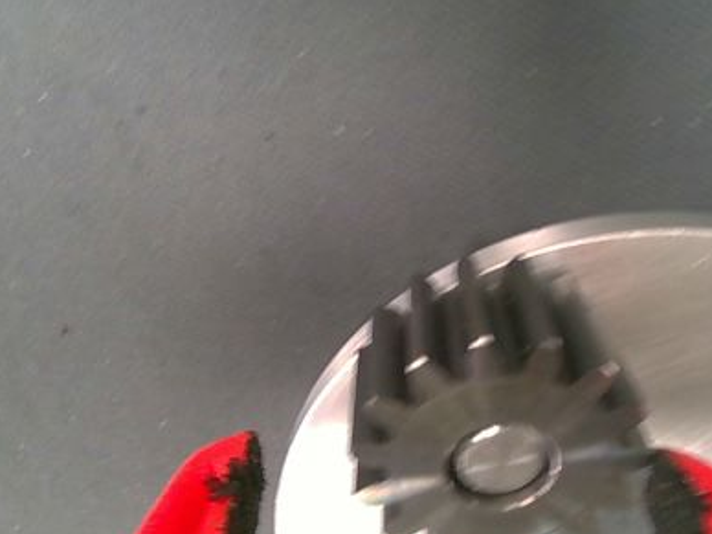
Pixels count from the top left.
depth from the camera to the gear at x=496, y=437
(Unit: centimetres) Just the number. 9.8
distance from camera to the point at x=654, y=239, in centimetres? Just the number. 11.2
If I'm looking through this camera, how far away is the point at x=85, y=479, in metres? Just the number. 0.146
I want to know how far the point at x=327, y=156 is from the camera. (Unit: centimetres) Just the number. 11.4
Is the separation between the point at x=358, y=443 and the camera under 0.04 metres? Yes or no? No.
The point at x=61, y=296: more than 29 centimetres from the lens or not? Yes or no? No.
